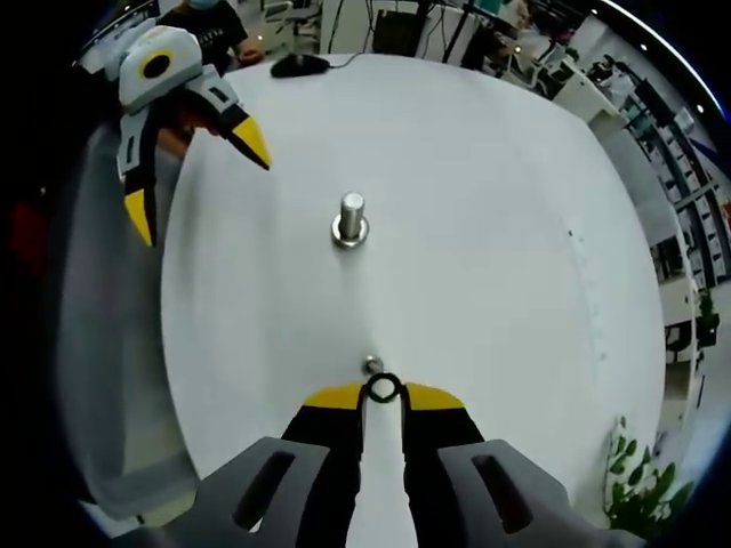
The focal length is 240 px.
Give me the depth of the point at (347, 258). approx. 9.3in
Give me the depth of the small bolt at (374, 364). approx. 8.1in
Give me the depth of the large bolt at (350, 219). approx. 7.5in
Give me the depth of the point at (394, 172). approx. 10.6in
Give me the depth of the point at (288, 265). approx. 8.9in
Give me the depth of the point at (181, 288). approx. 7.9in
